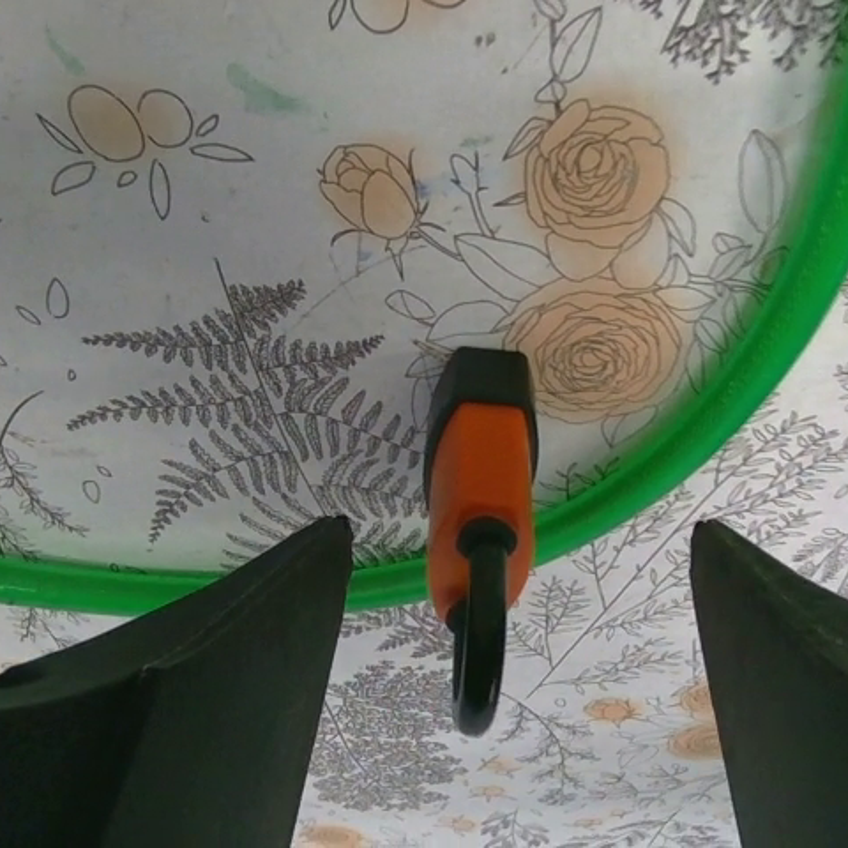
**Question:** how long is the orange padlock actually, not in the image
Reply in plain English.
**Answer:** I'd guess 7.5 centimeters.

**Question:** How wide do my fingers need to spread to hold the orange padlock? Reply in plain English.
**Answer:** Maybe 1.9 centimeters.

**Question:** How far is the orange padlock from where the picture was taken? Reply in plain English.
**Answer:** It's about 14.0 centimeters away.

